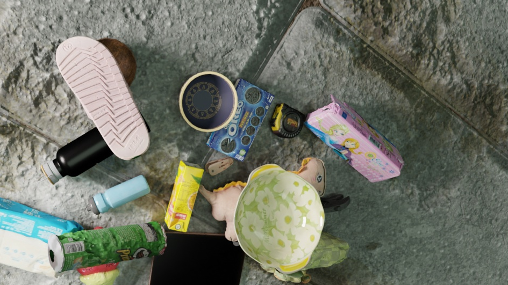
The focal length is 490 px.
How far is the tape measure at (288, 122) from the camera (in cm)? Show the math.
Edge pixels: (292, 107), (280, 137)
Real size parallel to the image plane: about 6.6 cm
Size in pixels = sqrt((292 - 280)^2 + (137 - 107)^2) = 32 px
Distance from the camera = focal length * real size / size in pixels = 490 * 6.6 / 32 = 101.1 cm
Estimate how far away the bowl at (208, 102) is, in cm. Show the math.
Edge pixels: (208, 71), (208, 132)
Real size parallel to the image plane: about 11.9 cm
Size in pixels = 132 - 71 = 61 px
Distance from the camera = focal length * real size / size in pixels = 490 * 11.9 / 61 = 95.6 cm
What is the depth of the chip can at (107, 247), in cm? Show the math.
Edge pixels: (48, 257), (166, 236)
Real size parallel to the image plane: about 22.9 cm
Size in pixels = sqrt((166 - 48)^2 + (257 - 236)^2) = 120 px
Distance from the camera = focal length * real size / size in pixels = 490 * 22.9 / 120 = 93.5 cm
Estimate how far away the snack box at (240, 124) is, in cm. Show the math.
Edge pixels: (257, 86), (223, 154)
Real size parallel to the image plane: about 15.3 cm
Size in pixels = sqrt((257 - 223)^2 + (154 - 86)^2) = 76 px
Distance from the camera = focal length * real size / size in pixels = 490 * 15.3 / 76 = 98.6 cm
